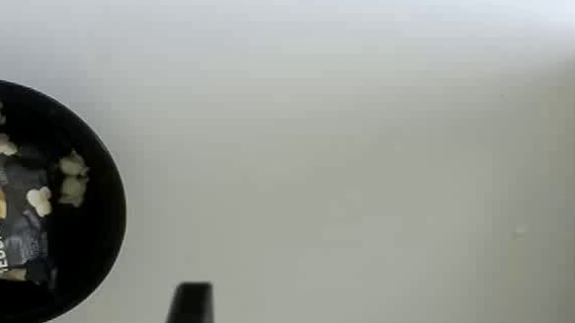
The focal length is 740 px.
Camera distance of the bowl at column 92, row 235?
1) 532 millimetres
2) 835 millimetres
1
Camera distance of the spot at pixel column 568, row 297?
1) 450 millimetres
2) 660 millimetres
2
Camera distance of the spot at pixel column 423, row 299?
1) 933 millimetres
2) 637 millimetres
2
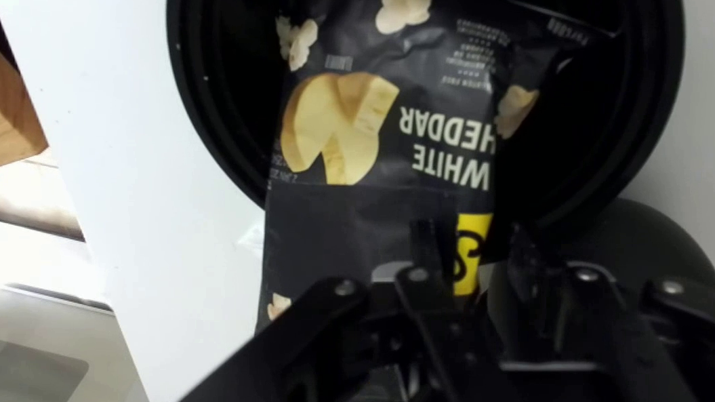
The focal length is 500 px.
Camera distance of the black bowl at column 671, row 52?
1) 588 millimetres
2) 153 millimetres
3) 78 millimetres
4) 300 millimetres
2
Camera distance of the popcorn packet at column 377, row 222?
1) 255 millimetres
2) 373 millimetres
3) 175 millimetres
3
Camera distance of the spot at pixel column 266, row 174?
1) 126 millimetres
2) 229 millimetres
2
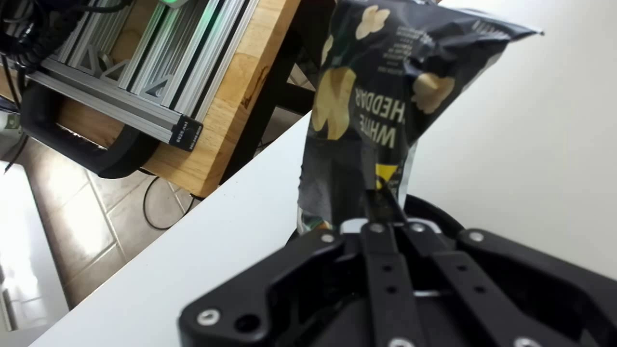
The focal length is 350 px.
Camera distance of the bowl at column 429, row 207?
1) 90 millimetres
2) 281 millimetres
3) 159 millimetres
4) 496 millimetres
2
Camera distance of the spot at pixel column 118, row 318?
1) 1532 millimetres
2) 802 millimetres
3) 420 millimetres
3
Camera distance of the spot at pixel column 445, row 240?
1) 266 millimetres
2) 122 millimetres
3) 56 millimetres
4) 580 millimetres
2
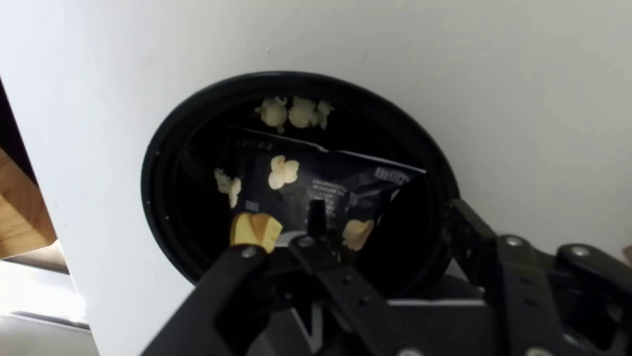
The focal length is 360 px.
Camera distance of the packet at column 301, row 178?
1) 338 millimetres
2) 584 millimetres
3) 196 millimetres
3
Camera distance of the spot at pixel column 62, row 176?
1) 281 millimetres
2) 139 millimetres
1
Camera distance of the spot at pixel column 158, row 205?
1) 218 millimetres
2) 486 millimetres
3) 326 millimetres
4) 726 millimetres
1
